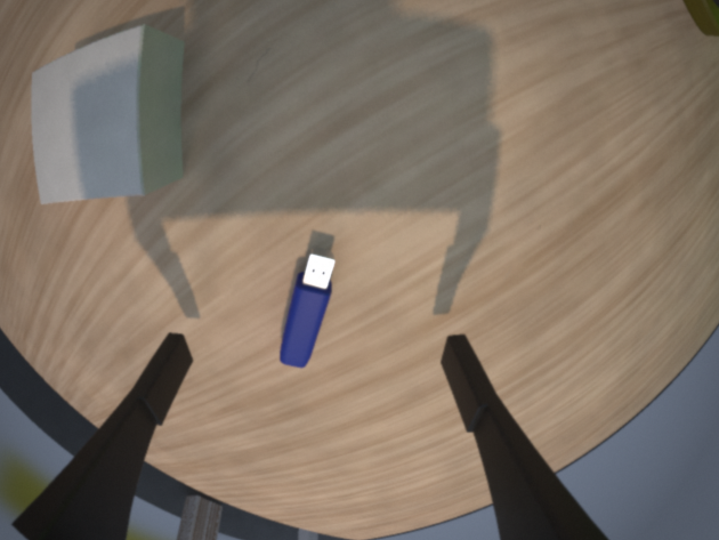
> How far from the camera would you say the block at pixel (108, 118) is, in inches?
Approx. 2 inches.
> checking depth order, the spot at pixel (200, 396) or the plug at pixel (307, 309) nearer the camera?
The plug at pixel (307, 309).
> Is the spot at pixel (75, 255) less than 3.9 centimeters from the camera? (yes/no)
No.
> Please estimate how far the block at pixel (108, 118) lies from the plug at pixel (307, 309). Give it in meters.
Approx. 0.09 meters.
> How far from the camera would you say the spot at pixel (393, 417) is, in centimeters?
Approx. 16 centimeters.
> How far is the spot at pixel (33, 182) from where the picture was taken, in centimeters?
Approx. 7 centimeters.
